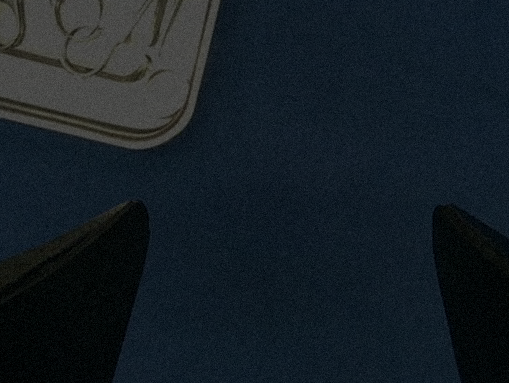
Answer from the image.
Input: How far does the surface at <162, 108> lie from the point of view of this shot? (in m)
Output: 0.315 m
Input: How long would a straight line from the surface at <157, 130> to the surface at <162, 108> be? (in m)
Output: 0.031 m
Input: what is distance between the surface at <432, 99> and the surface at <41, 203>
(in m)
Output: 0.241 m
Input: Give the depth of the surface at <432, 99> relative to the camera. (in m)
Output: 0.326 m
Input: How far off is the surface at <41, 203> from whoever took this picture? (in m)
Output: 0.319 m
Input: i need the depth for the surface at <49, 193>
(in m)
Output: 0.319 m
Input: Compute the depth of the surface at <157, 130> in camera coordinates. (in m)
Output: 0.288 m
